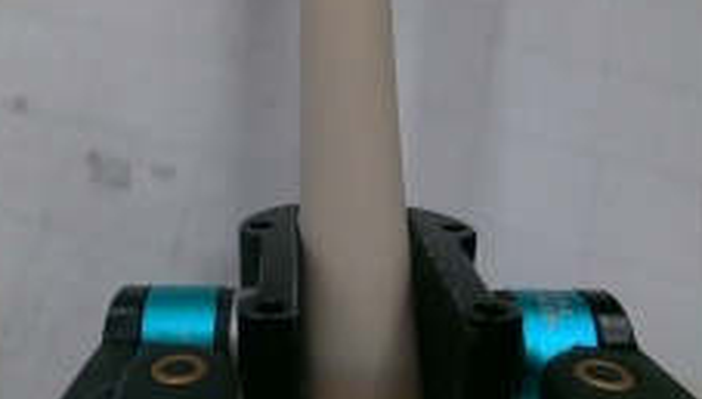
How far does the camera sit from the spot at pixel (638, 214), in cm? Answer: 13.2 centimetres
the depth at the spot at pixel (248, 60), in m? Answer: 0.128 metres
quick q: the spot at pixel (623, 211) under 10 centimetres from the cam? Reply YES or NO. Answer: NO
